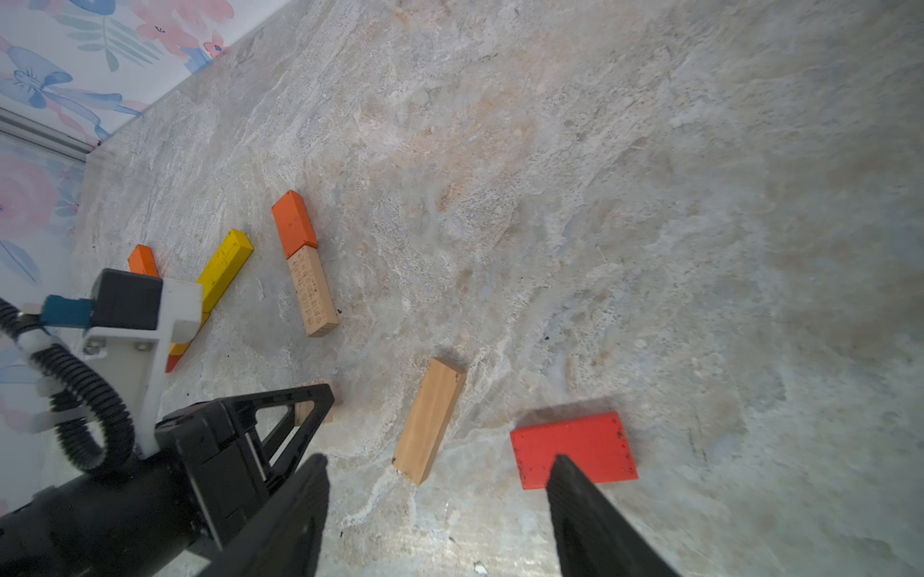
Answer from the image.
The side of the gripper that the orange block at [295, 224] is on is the left.
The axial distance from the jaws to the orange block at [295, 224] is 0.233 m.
